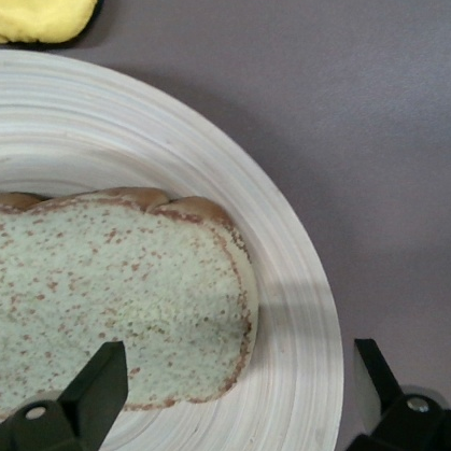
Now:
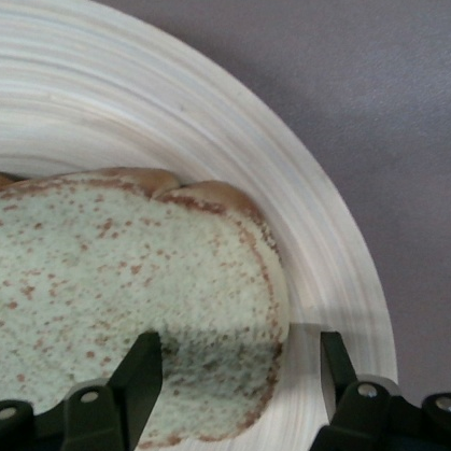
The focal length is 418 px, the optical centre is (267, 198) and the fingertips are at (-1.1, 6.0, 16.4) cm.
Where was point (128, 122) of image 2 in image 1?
[127, 152]
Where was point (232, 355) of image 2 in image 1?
[212, 332]
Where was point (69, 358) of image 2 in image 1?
[85, 338]
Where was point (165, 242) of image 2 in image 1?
[157, 246]
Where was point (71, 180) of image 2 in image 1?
[84, 199]
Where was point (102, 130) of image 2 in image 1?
[107, 159]
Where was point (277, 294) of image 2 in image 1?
[244, 283]
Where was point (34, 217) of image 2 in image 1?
[57, 229]
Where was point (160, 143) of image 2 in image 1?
[152, 168]
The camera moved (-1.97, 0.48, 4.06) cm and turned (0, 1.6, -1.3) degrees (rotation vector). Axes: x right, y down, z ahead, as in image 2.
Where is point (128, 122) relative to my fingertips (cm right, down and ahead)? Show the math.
Match in image 1: (127, 152)
Lens distortion: small
Without the rotation = (127, 152) rotated by (0, -1.6, 1.3) degrees = (115, 148)
Disparity in y = 148 - 122 = 26 px
Pixels from centre = 148 - 198 = -50 px
Depth = (focal length * move down - pixels from centre * move ahead) / disparity = (418 * 0.48 - (-50) * 4.06) / 26 = (200.64 - (-203)) / 26 = 403.64 / 26 = 15.5 cm
Right of the camera = (x - centre x) * depth / focal length = (128 - 267) * 15.5 / 418 = -5.2 cm
Down from the camera = (y - centre y) * depth / focal length = (122 - 198) * 15.5 / 418 = -2.8 cm
From the fingertips = (right, down, depth) - fingertips = (-5.2, -2.8, 15.5) - (-1.1, 6.0, 16.4) = (-4.1, -8.8, -0.9) cm
Between the fingers? no
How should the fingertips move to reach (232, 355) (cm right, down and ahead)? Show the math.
Match in image 1: (212, 332)
Lens distortion: small
Without the rotation = (212, 332) rotated by (0, -1.6, 1.3) degrees = (197, 331)
Disparity in x = 197 - 232 = -35 px
Pixels from centre = 197 - 267 = -70 px
Depth = (focal length * move right - pixels from centre * move ahead) / disparity = (418 * (-1.97) - (-70) * 4.06) / (-35) = (-823.46 - (-284.2)) / (-35) = -539.26 / (-35) = 15.4 cm
Right of the camera = (x - centre x) * depth / focal length = (232 - 267) * 15.4 / 418 = -1.3 cm
Down from the camera = (y - centre y) * depth / focal length = (355 - 198) * 15.4 / 418 = 5.8 cm
From the fingertips = (right, down, depth) - fingertips = (-1.3, 5.8, 15.4) - (-1.1, 6.0, 16.4) = (-0.2, -0.2, -1.0) cm
Between the fingers? yes
